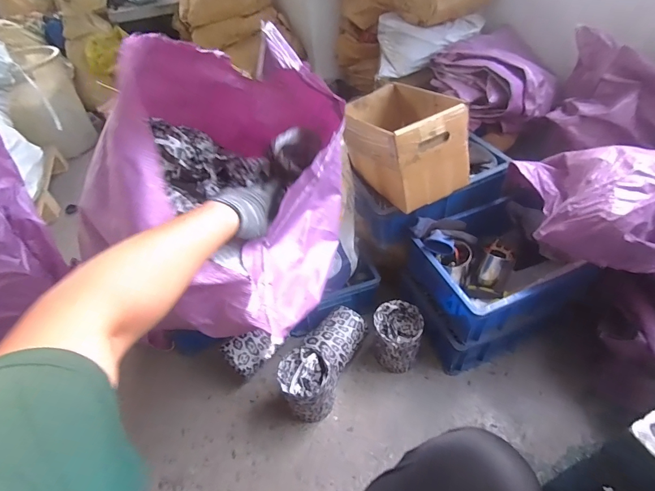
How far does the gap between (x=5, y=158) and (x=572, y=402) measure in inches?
63.70

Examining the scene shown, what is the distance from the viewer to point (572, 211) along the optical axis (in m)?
0.721

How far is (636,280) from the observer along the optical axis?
0.795m

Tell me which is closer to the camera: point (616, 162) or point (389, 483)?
point (389, 483)

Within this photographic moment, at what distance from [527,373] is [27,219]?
1.454 meters

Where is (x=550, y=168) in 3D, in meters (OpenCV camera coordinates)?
(0.540, -0.186, 0.875)

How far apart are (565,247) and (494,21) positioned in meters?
0.974

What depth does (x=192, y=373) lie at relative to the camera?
106.3cm

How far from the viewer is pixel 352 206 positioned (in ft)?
3.170

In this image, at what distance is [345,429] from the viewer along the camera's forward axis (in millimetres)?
887

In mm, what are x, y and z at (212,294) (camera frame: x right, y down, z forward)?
(-170, 72, 534)

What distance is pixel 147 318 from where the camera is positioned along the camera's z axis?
39.0 cm

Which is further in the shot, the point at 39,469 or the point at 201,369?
the point at 201,369

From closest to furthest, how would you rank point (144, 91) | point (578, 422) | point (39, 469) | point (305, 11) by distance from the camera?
point (39, 469), point (144, 91), point (578, 422), point (305, 11)

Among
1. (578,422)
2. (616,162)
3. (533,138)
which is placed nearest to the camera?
(616,162)

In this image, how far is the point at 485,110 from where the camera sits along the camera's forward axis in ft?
3.333

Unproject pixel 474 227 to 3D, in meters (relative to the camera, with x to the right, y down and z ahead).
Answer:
(0.431, -0.052, 1.054)

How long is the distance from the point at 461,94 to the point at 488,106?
9.9cm

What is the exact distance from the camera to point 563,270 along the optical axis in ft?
2.838

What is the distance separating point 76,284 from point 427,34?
132.9cm

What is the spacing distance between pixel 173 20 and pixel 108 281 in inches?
93.47

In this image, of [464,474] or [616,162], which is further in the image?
[616,162]

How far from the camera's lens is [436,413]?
902 mm
